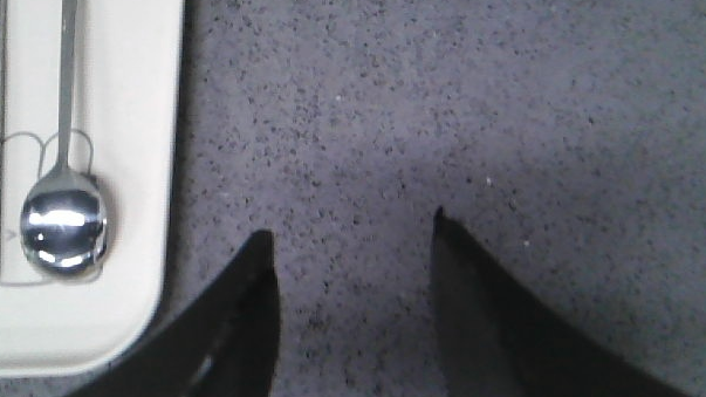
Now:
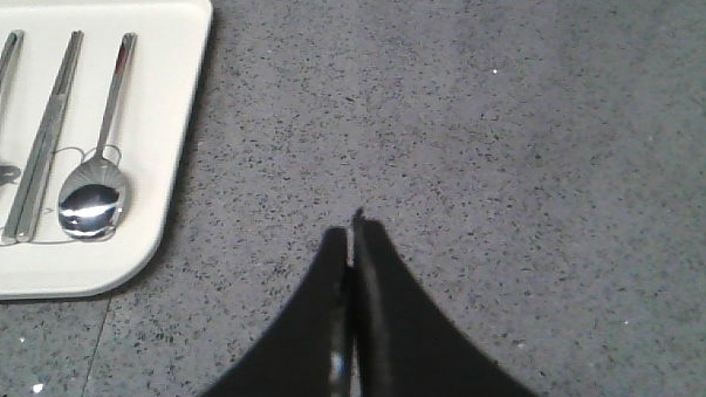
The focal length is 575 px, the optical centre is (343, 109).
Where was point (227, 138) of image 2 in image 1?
[233, 117]
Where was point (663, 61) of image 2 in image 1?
out of view
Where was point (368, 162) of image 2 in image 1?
[421, 158]
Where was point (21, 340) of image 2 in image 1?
out of view
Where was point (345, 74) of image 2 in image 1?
[386, 8]
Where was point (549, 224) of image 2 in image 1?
[654, 259]
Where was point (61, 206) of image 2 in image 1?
[25, 239]
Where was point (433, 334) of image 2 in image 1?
on the gripper
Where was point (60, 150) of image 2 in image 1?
[9, 137]
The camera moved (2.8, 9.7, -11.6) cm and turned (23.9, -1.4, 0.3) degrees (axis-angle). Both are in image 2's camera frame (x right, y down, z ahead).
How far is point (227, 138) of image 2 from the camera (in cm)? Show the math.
In image 1: (233, 117)
Lens distortion: small
Without the rotation = (233, 117) rotated by (-23.9, 1.4, -0.3) degrees = (238, 373)
Shift in y = 373 - 138 = 235 px
Pixels from centre = 373 - 109 = 264 px
Depth = (focal length * move down - pixels from centre * move ahead) / shift = (575 * 9.7 - 264 * (-11.6)) / 235 = (5577.5 - (-3062.4)) / 235 = 8639.9 / 235 = 36.8 cm
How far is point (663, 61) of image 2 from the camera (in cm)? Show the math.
In image 1: out of view, so can't triangulate
Estimated depth ≈ 41.2 cm
